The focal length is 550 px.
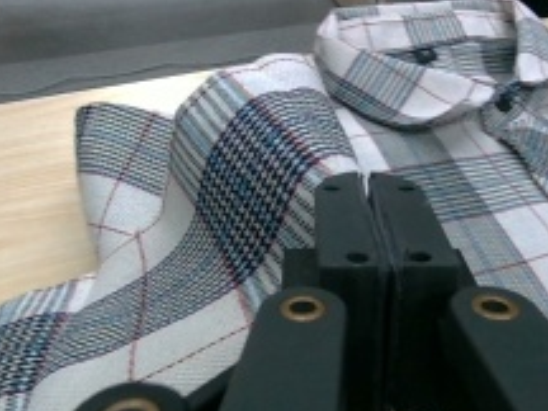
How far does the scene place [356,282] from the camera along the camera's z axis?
0.081 m

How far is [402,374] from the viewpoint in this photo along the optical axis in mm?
84

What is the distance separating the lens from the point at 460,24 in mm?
349

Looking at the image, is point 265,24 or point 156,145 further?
point 265,24

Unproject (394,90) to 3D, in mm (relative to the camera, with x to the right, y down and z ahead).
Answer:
(68, -65, 303)

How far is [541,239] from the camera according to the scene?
0.794ft

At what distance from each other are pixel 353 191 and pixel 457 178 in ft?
0.586

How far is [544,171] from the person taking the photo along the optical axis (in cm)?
26.9

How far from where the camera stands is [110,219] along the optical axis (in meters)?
0.237

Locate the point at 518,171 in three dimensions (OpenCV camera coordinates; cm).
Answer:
(12.7, -1.8, 27.4)

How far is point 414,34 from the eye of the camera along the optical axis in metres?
0.344

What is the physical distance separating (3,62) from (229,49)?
0.655 meters

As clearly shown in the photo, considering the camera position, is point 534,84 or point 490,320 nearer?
point 490,320

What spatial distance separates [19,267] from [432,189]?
19.0 cm

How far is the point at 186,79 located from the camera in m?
0.343

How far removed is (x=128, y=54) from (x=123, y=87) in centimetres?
142.9

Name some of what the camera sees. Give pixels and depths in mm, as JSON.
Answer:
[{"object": "collar", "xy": [430, 46], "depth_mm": 342}]

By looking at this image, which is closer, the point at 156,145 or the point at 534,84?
the point at 156,145
